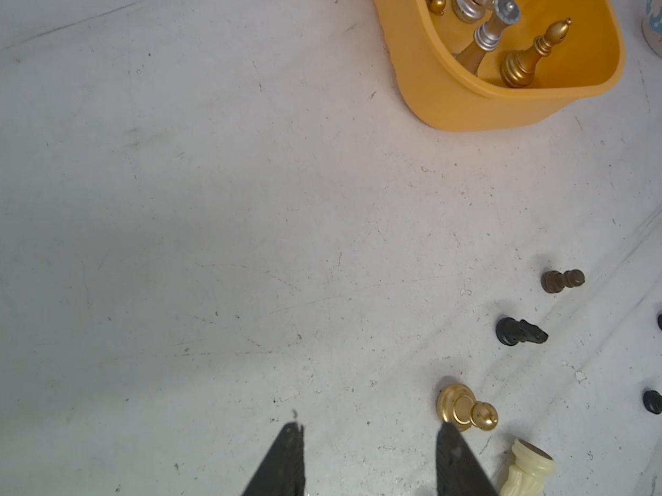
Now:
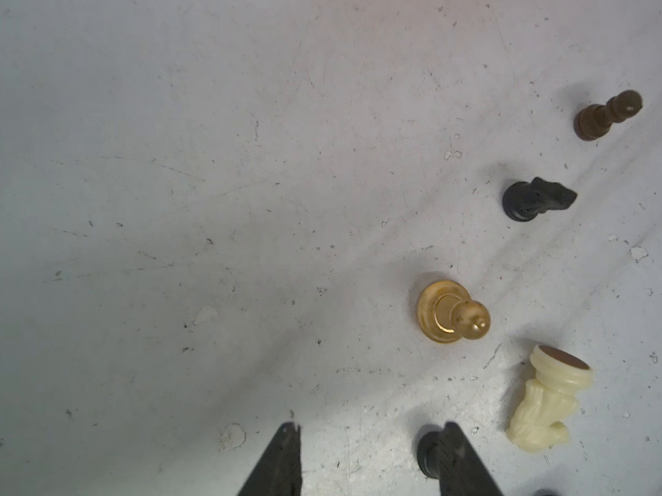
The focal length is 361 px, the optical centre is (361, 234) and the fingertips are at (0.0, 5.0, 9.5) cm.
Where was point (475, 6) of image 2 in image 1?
[483, 194]
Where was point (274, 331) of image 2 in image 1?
[338, 411]
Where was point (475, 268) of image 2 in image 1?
[476, 376]
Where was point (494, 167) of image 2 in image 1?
[491, 304]
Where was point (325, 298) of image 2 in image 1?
[375, 389]
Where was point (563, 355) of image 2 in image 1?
[533, 447]
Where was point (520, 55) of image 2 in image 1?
[510, 230]
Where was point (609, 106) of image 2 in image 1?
[564, 275]
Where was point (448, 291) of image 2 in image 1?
[462, 392]
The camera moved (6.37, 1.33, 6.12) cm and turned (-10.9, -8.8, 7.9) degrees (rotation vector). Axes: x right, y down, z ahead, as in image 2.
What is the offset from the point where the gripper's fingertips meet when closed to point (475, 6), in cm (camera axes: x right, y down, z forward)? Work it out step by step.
In image 1: (483, 194)
Lens distortion: small, but non-square pixels can throw off triangulation
Depth by eye ≈ 17.2 cm
Right of the camera ≈ 5.4 cm
Down from the camera ≈ -10.2 cm
From the fingertips = (right, down, depth) − fingertips = (5.4, -10.2, 17.2) − (0.0, 5.0, 9.5) = (5.4, -15.2, 7.7) cm
Is that point where the fingertips would close? no
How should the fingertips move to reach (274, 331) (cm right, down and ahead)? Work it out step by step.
In image 1: (338, 411)
Lens distortion: small
Corrected for the turn = (338, 411) rotated by (10.9, 8.8, -7.9) degrees = (412, 331)
Disparity in x = 412 − 274 = 138 px
Pixels from centre = 412 − 361 = 51 px
Depth = (focal length × move right − pixels from centre × move ahead) ÷ disparity = (361 × 6.37 − 51 × 6.12) ÷ 138 = (2299.57 − 312.12) ÷ 138 = 1987.45 ÷ 138 = 14.4 cm
Right of the camera ≈ -3.5 cm
Down from the camera ≈ 3.6 cm
From the fingertips = (right, down, depth) − fingertips = (-3.5, 3.6, 14.4) − (0.0, 5.0, 9.5) = (-3.5, -1.4, 4.9) cm
Is that point where the fingertips would close? no
